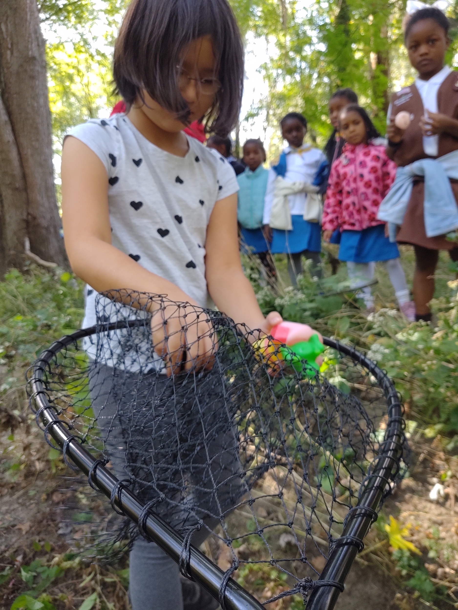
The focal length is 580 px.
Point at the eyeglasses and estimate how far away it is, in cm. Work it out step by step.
Position in the image: (199, 83)
Endpoints: (178, 77), (220, 88)
Size in pixels = √((220 − 178)² + (88 − 77)²) = 43 px
Real size ≈ 9.2 cm
Distance = focal length × real size / size in pixels = 580 × 9.2 / 43 = 124.1 cm
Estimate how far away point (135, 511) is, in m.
0.837
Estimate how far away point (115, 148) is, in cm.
130.6
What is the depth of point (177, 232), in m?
1.413
